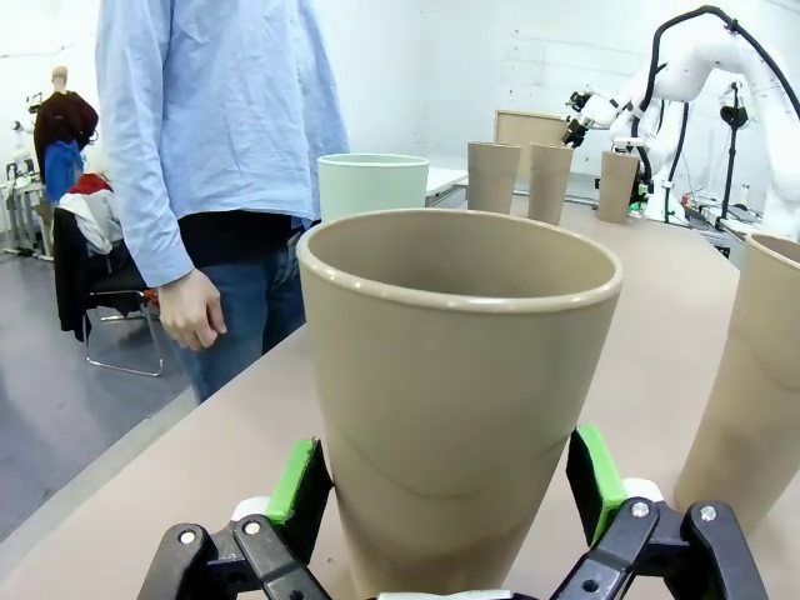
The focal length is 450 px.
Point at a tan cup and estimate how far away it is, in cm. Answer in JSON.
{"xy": [456, 344], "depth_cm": 7.3}
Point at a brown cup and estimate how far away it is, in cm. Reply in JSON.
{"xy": [551, 161], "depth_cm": 80.0}
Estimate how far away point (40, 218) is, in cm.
310.3
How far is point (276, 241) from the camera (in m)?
0.711
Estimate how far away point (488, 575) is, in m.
0.116
